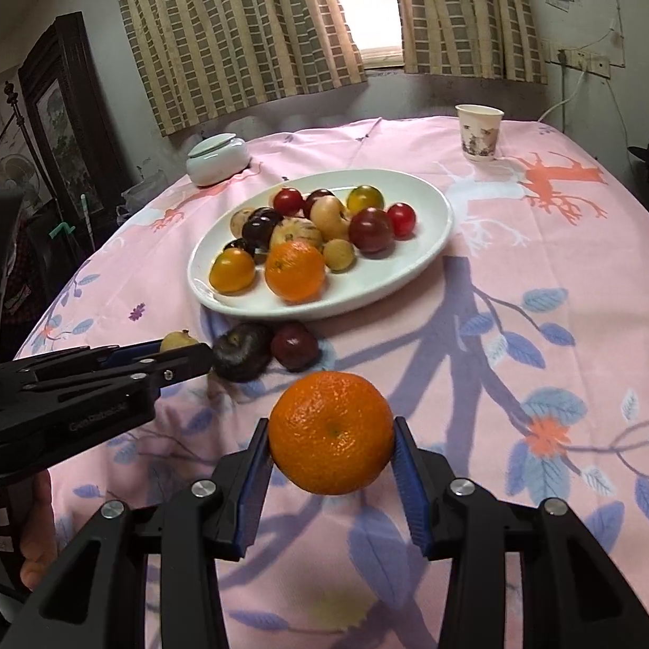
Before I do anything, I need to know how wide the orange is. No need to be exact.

42 mm

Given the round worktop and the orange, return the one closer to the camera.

The orange

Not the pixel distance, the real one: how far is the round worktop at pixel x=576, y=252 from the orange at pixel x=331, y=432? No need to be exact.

275 mm

